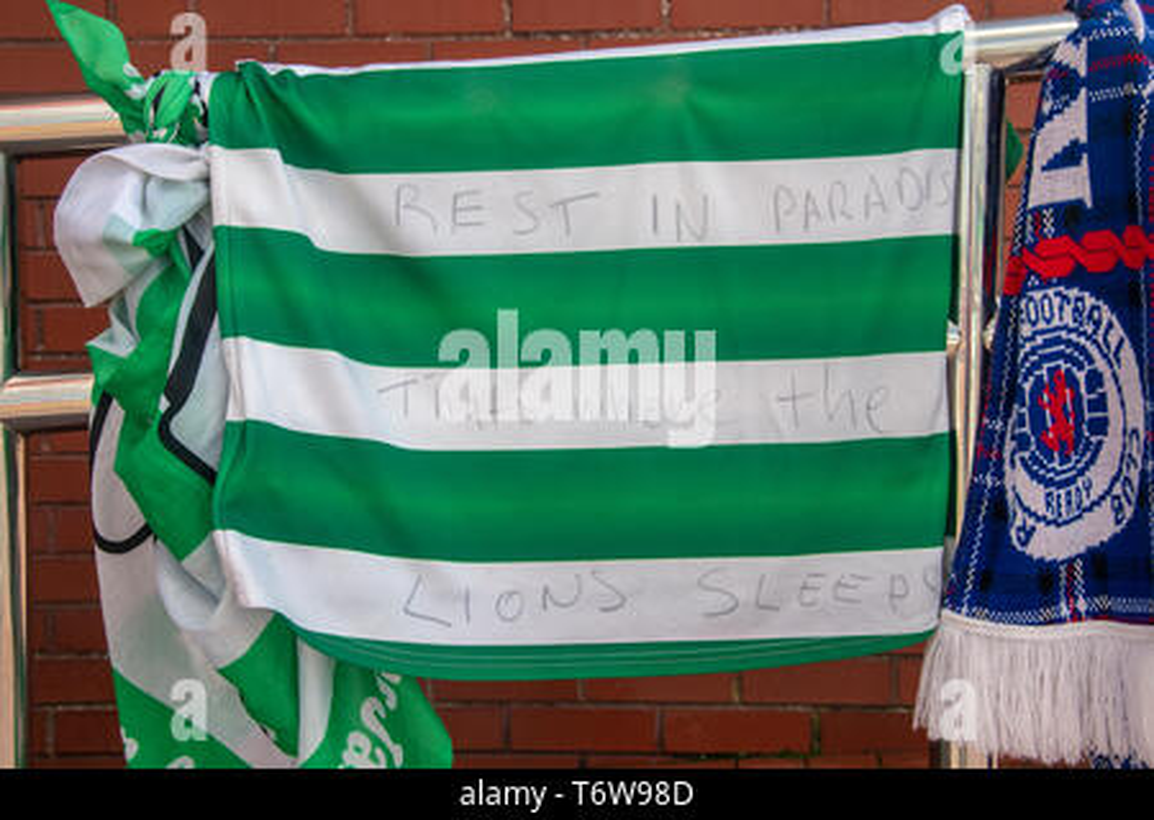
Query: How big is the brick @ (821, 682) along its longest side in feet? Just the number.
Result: 0.7
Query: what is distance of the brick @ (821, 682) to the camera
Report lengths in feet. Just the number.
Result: 6.9
